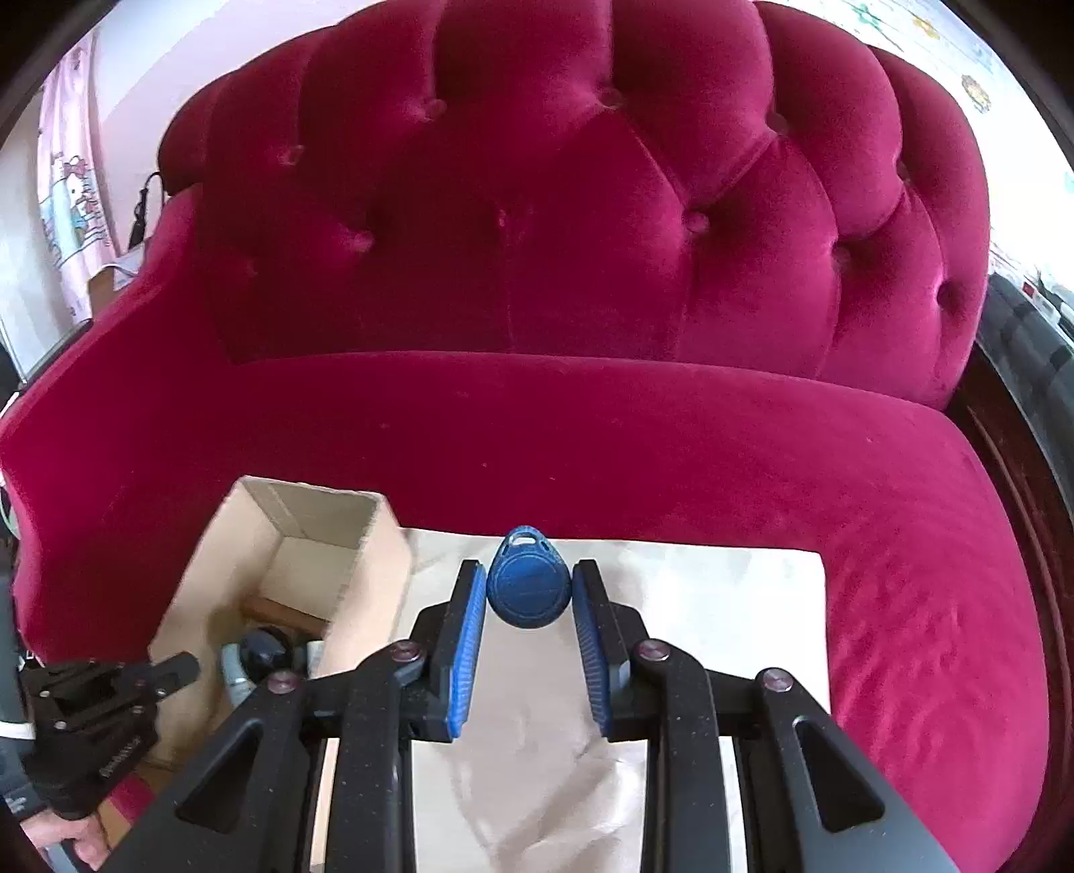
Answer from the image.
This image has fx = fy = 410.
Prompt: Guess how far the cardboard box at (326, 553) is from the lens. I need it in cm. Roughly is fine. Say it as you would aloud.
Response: twenty-six centimetres

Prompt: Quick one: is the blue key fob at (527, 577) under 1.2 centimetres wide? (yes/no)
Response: no

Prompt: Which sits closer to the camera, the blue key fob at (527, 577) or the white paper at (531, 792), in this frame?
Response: the blue key fob

